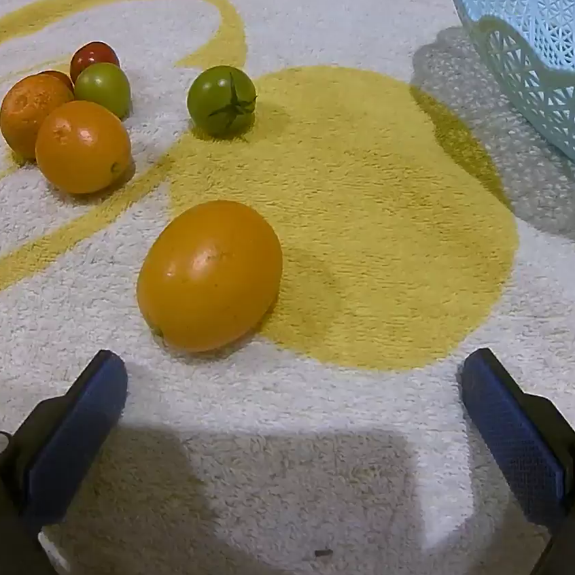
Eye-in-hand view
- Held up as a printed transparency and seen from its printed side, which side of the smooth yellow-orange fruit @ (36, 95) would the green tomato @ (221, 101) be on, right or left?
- Right
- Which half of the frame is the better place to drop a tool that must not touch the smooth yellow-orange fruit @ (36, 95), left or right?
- Right
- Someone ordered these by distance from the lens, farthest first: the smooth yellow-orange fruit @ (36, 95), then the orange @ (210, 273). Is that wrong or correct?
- Correct
